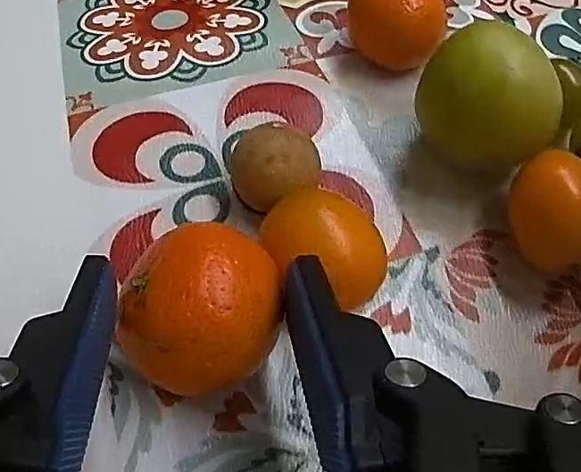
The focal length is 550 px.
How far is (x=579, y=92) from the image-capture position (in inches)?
7.07

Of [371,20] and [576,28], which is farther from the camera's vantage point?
[576,28]

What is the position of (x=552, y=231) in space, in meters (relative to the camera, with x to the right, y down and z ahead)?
(0.076, 0.002, 0.146)

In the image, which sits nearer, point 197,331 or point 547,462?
point 547,462

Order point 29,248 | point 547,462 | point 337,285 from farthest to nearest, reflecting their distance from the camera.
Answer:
point 29,248 → point 337,285 → point 547,462

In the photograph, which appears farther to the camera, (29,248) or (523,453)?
(29,248)

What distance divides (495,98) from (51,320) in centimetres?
13.0

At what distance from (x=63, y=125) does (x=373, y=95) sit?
0.384 feet

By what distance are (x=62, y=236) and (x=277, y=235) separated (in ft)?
0.237

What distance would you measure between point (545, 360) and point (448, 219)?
0.056 meters

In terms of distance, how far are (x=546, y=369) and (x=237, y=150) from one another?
11.4 centimetres

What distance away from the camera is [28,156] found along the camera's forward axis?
0.586 feet

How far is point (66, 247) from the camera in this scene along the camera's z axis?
161 mm

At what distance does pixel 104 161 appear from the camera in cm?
17.9

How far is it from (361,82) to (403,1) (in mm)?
36

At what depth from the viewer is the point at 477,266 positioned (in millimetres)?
165

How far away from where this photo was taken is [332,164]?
18.4 cm

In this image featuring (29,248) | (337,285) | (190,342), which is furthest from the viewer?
(29,248)

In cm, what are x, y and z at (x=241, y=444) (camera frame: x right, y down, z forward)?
(-1.1, 5.4, 13.5)

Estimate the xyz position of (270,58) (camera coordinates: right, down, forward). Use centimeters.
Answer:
(-0.7, -7.0, 21.1)

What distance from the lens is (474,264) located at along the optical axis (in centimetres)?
16.5

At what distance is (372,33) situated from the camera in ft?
0.625

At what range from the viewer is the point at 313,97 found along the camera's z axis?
200 mm
